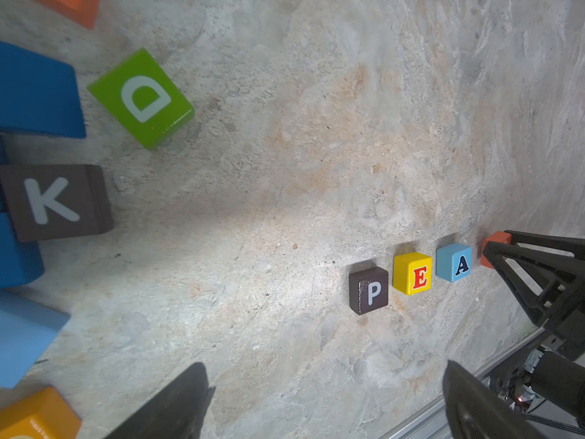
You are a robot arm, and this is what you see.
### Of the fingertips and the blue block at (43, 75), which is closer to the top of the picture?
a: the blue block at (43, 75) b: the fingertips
a

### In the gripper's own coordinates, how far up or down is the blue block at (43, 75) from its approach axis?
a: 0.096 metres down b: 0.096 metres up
b

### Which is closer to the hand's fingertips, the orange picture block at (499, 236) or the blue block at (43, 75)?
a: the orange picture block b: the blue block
b

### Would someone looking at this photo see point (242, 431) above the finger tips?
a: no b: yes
a

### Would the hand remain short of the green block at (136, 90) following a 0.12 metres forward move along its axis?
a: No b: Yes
a

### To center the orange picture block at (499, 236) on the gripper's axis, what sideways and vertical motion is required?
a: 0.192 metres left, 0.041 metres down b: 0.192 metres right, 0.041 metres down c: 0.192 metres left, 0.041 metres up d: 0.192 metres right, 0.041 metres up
b

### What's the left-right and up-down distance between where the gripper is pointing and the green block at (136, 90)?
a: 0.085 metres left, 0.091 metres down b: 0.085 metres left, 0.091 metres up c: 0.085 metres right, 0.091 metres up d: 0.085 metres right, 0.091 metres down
b

